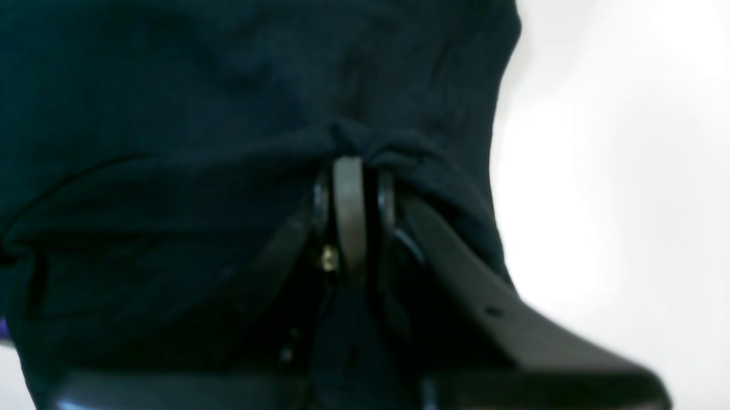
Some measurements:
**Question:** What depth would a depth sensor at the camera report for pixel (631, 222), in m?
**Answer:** About 0.164 metres from the camera.

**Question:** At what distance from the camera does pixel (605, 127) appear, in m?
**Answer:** I'd say 0.168 metres.

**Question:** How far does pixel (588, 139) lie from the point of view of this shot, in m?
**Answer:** 0.168 metres, roughly.

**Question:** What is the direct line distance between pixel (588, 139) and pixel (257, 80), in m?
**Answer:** 0.171 metres

